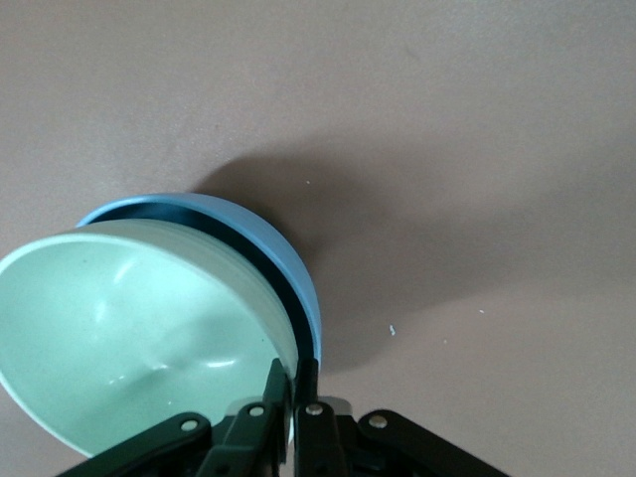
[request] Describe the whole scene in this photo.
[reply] A pale green bowl sits in front of or inside a blue bowl on a plain greyish-brown surface. The black fingers of a gripper reach in from the bottom edge, next to the bowls' rims. A soft shadow spreads to the right, and a few tiny light specks are scattered on the surface.
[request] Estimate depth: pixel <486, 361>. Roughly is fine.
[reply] 211 millimeters
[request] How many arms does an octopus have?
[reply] An octopus has eight arms.
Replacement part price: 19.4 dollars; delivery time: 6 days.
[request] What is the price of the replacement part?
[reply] 19.4 dollars
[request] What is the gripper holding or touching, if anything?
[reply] The black gripper's fingers are at the rims of a pale green bowl and a blue bowl.
